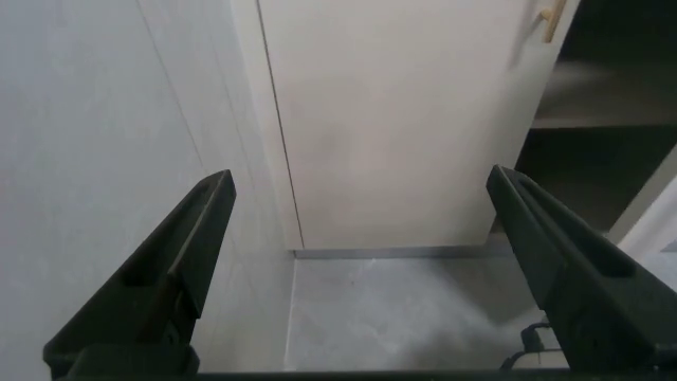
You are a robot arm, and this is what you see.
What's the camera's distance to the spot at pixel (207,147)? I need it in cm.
32.8
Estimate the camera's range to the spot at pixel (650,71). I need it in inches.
19.9
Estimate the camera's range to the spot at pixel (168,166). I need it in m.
0.256
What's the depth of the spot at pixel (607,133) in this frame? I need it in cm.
57.9
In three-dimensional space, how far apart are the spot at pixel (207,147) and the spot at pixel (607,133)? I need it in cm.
63.8
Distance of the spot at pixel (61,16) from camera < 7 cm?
no
